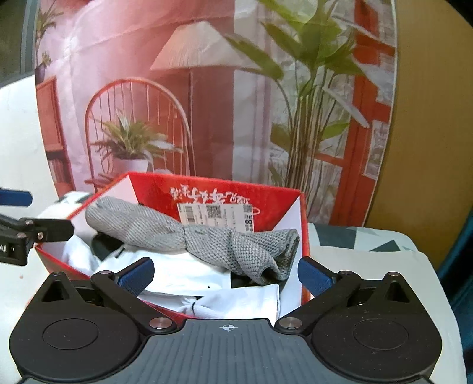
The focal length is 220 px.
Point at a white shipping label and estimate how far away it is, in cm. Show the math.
Position in the image: (216, 217)
Opposite edges: (179, 217), (253, 218)
Size in pixels = √((253 − 179)² + (218 − 217)²) = 74 px
Physical size ≈ 13.2 cm
Distance from the camera = focal length × physical size ÷ size in pixels = 220 × 13.2 ÷ 74 = 39.2 cm
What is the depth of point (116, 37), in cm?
44.6
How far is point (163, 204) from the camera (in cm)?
39.5
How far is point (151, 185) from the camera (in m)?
0.381
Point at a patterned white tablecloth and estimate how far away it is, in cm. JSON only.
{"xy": [369, 266], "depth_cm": 34.7}
